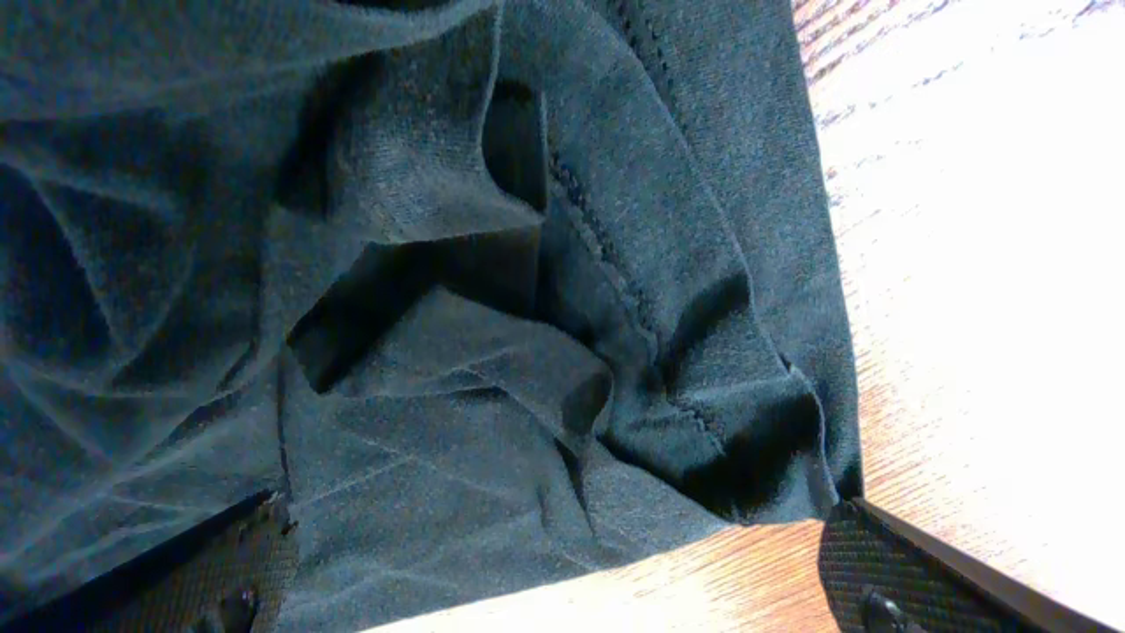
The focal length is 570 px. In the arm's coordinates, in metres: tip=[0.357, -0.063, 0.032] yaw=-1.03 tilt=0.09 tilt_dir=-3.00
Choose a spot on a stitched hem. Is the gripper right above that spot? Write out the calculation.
Stitched hem: at (616, 299)
Where the gripper would land: (562, 414)
Offset right in the image ~ 0.010 m
Offset up in the image ~ 0.025 m
Image right, in the arm's axes = (cos(yaw), sin(yaw)) = (cos(-1.03), sin(-1.03)) = (0.515, -0.857)
Image up, in the arm's axes = (-sin(yaw), cos(yaw)) = (0.857, 0.515)
Move = offset right * image right + offset up * image up = 0.010 * (0.515, -0.857) + 0.025 * (0.857, 0.515) = (0.027, 0.004) m
New position = tip + move = (0.357, -0.063) + (0.027, 0.004) = (0.384, -0.059) m
Distance to move = sqrt(0.027**2 + 0.004**2) = 0.027 m
Lined up (within 0.02 m)? 0.027 >= 0.02, so no
